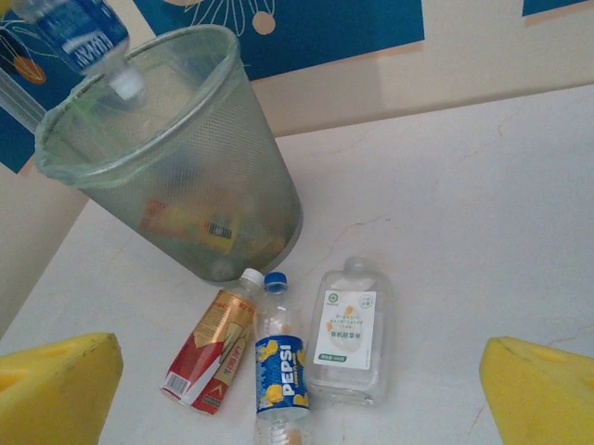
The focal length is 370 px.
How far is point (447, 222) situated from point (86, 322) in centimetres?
60.0

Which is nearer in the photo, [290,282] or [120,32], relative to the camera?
[120,32]

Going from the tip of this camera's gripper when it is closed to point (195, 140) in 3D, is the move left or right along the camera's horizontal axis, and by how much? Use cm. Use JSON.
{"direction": "left", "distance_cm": 9.6}

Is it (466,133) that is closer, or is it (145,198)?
(145,198)

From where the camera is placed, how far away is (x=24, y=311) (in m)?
0.695

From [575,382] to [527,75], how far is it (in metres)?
0.623

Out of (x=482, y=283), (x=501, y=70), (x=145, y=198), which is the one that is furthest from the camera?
(x=501, y=70)

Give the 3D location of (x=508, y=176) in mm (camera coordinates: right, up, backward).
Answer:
(292, 63, -497)

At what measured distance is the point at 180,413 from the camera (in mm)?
459

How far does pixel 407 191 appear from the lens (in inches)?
21.32

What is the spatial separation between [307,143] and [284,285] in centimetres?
31.4

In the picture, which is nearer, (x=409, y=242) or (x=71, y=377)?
(x=71, y=377)

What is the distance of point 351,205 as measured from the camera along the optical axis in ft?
1.851

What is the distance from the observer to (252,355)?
0.471m

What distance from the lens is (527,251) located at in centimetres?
42.8

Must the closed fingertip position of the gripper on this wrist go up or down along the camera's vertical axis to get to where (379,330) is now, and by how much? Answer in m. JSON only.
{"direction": "down", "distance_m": 0.080}

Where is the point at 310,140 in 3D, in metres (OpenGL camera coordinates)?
(0.029, 0.156, -0.694)

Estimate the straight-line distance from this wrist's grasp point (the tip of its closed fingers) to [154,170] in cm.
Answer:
29.7

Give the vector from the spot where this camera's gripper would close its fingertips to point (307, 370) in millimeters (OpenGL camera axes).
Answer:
(12, -124, -294)

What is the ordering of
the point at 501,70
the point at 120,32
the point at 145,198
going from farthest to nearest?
the point at 501,70, the point at 145,198, the point at 120,32

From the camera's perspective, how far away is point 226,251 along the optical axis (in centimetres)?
48.1

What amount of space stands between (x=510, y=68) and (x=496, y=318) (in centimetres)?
38.5

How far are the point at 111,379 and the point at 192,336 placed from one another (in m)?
0.377

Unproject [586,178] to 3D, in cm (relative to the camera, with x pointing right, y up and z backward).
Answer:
(36.7, 5.6, -45.5)

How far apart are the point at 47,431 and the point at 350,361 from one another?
13.31 inches

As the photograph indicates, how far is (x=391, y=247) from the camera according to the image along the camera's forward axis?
495 mm

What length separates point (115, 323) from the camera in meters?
0.591
